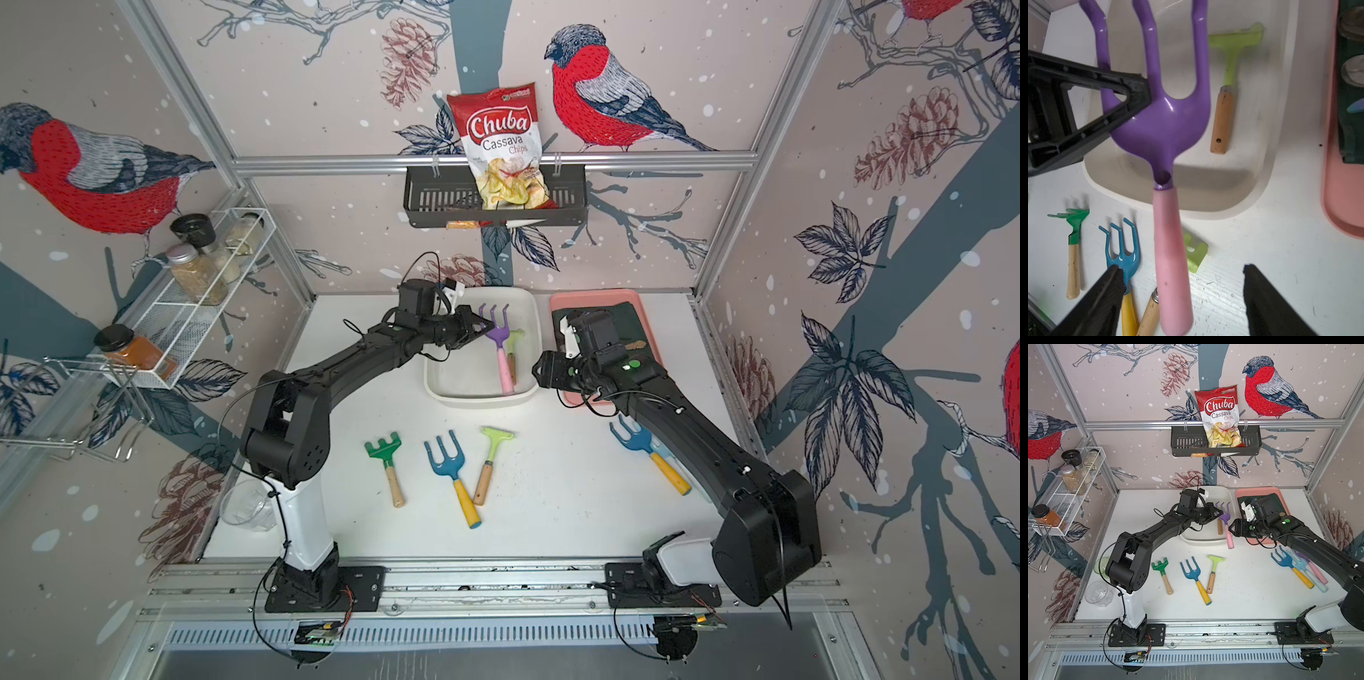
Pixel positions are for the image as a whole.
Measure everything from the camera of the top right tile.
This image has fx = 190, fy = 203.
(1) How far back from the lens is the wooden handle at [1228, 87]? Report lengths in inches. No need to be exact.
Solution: 11 in
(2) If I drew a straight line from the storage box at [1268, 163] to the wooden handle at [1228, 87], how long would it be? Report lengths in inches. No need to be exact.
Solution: 5 in
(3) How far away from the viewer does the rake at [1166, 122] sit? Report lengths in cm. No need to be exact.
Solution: 12 cm
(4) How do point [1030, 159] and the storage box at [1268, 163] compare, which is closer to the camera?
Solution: point [1030, 159]
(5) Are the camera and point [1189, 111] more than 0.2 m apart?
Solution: no
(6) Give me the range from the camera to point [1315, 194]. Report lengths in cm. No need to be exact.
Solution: 24 cm
